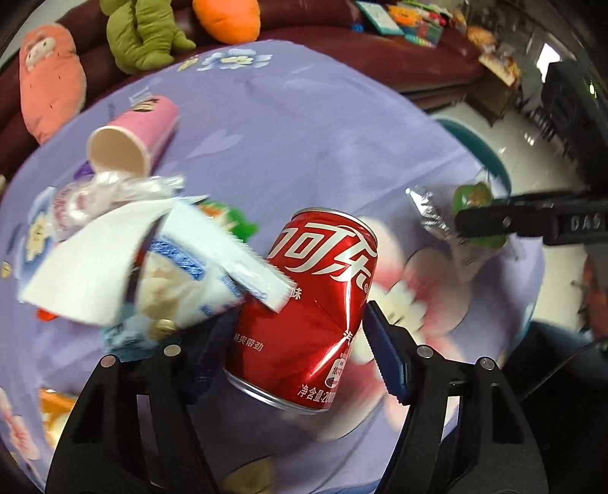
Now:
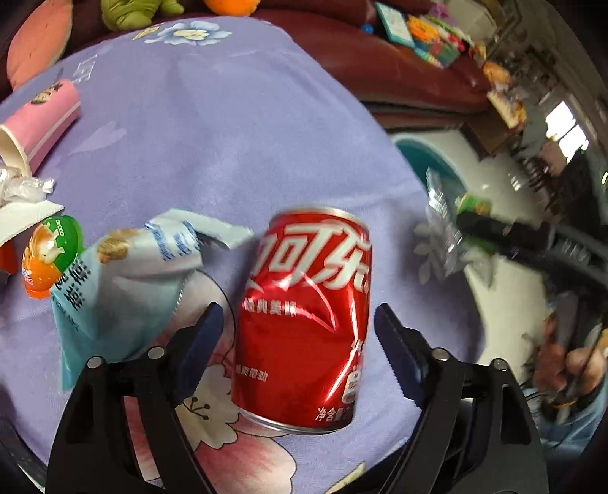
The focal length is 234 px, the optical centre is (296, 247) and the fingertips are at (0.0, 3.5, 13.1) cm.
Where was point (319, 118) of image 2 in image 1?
[384, 111]
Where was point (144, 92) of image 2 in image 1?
[236, 107]
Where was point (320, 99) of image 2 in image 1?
[378, 97]
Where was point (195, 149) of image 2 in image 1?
[318, 143]
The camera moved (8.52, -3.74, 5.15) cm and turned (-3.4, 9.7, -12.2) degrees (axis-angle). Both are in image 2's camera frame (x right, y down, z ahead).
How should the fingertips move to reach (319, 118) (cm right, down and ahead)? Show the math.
Same point in image 1: (384, 111)
Lens distortion: too large to triangulate
Estimated depth ≈ 20.4 cm
Right of the camera ≈ 2.2 cm
Down from the camera ≈ -12.6 cm
From the fingertips = (right, down, depth) − fingertips = (2.2, -12.6, 20.4) − (0.0, 3.5, 13.1) = (2.2, -16.1, 7.3) cm
Is that point where the fingertips would close? no
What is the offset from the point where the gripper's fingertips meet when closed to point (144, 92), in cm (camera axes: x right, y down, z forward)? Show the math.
Same point in image 1: (236, 107)
Lens distortion: too large to triangulate
Estimated depth ≈ 16.2 cm
Right of the camera ≈ -15.7 cm
Down from the camera ≈ -16.0 cm
From the fingertips = (right, down, depth) − fingertips = (-15.7, -16.0, 16.2) − (0.0, 3.5, 13.1) = (-15.7, -19.5, 3.1) cm
Is that point where the fingertips would close? no
